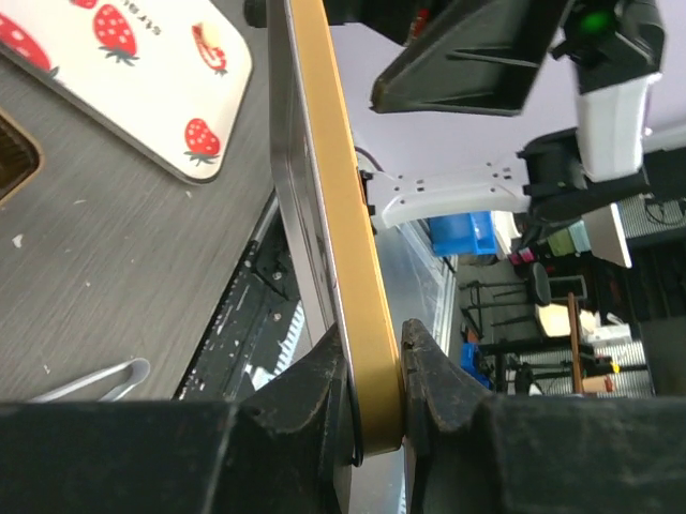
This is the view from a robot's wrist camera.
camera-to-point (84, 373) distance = 41.4 cm
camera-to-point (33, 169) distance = 36.4 cm
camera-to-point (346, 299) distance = 10.7 cm
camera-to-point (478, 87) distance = 20.5 cm
